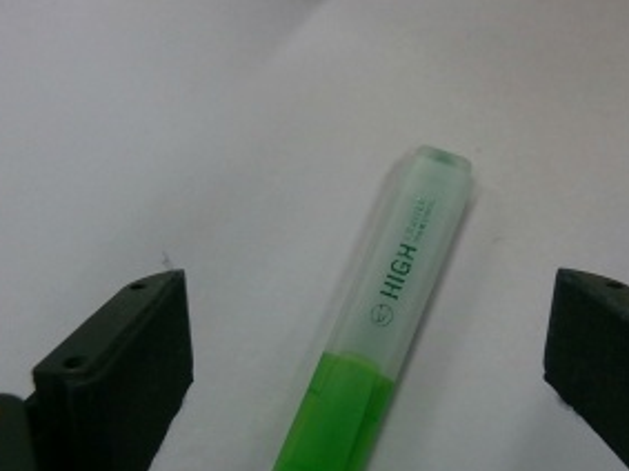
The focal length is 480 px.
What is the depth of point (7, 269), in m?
0.185
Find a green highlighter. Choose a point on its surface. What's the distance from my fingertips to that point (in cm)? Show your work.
Where the fingertips would meet: pixel (372, 294), depth: about 11.4 cm
Green highlighter: pixel (336, 425), depth: about 14.6 cm
Forward = object depth - fingertip depth = 14.6 - 11.4 = 3.2 cm
Right of the fingertips: about -0.8 cm
Down from the fingertips: about 4.2 cm
Straight-line distance = sqrt(forward^2 + right^2 + down^2) = sqrt(3.2^2 + (-0.8)^2 + 4.2^2) = 5.3 cm
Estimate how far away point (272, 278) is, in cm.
17.7
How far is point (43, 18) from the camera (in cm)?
22.8
